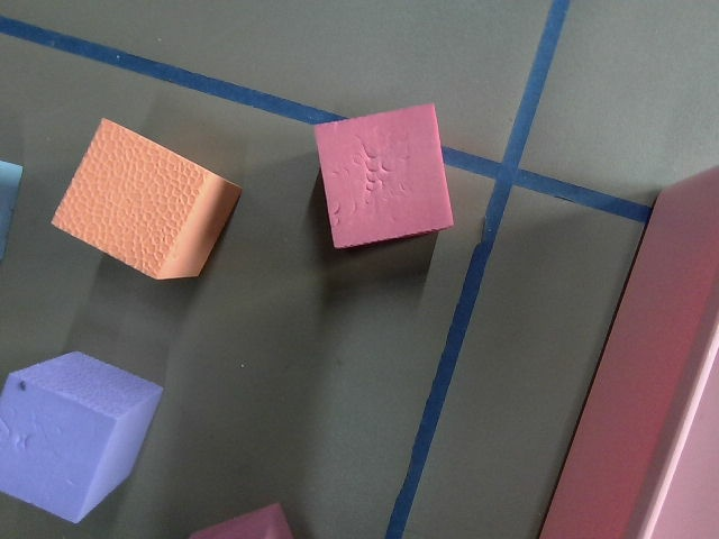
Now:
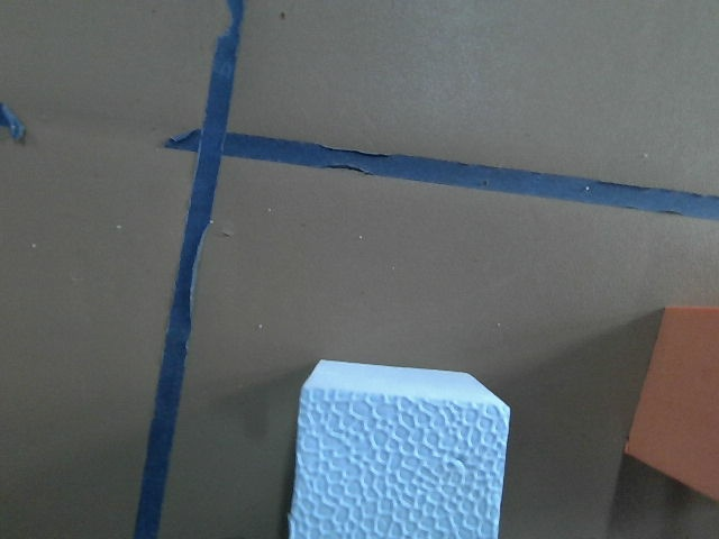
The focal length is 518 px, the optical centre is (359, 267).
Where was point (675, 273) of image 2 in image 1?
[154, 119]
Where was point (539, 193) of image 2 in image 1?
[79, 55]
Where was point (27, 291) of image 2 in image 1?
out of view
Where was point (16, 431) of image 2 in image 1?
out of view
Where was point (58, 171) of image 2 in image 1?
out of view
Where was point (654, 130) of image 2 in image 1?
[159, 24]
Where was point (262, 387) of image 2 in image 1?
out of view
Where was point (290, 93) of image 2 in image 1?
out of view
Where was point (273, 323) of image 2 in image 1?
out of view
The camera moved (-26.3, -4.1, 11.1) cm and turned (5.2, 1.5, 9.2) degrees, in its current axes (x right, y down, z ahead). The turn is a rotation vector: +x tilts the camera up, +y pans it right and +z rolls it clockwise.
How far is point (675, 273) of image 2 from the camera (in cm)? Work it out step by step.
Same point in image 1: (154, 119)
Lens distortion: small
With the camera's turn undone = (154, 119) rotated by (-5.2, -1.5, -9.2) degrees = (125, 202)
Parallax in x = 125 - 675 = -550 px
Pixels from centre = 125 - 359 = -234 px
Depth = (focal length * move right - pixels from centre * move ahead) / parallax = (518 * (-26.3) - (-234) * 11.1) / (-550) = (-13623.4 - (-2597.4)) / (-550) = -11026 / (-550) = 20.0 cm
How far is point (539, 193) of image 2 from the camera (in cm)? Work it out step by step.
Same point in image 1: (79, 55)
Lens distortion: small
With the camera's turn undone = (79, 55) rotated by (-5.2, -1.5, -9.2) degrees = (43, 152)
Parallax in x = 43 - 539 = -496 px
Pixels from centre = 43 - 359 = -316 px
Depth = (focal length * move right - pixels from centre * move ahead) / parallax = (518 * (-26.3) - (-316) * 11.1) / (-496) = (-13623.4 - (-3507.6)) / (-496) = -10115.8 / (-496) = 20.4 cm
